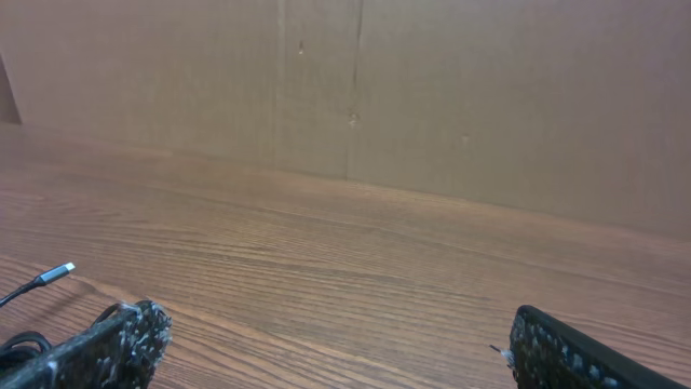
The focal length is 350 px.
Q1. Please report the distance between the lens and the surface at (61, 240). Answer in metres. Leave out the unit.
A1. 0.429

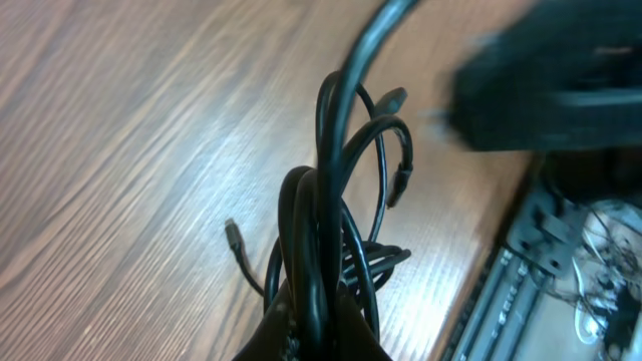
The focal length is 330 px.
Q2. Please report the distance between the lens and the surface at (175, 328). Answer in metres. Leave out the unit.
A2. 0.280

